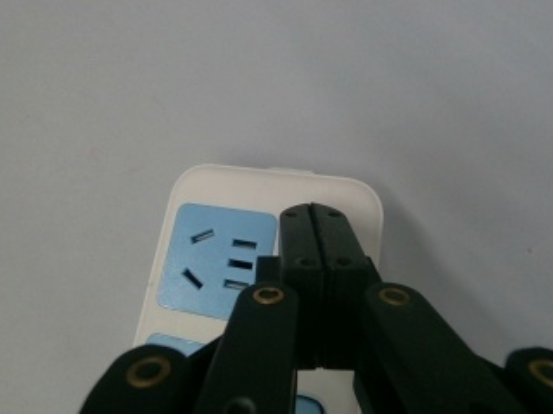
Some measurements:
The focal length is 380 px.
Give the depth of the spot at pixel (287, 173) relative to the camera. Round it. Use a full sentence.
The spot at pixel (287, 173) appears at a camera distance of 5in.
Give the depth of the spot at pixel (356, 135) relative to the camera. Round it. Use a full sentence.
The spot at pixel (356, 135) appears at a camera distance of 6in.
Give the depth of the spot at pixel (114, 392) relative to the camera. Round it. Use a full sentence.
The spot at pixel (114, 392) appears at a camera distance of 2in.
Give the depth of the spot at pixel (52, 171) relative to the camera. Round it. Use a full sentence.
The spot at pixel (52, 171) appears at a camera distance of 7in.
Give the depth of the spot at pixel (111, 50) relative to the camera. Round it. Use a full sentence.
The spot at pixel (111, 50) appears at a camera distance of 7in.
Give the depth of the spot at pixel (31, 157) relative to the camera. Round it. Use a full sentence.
The spot at pixel (31, 157) appears at a camera distance of 7in.
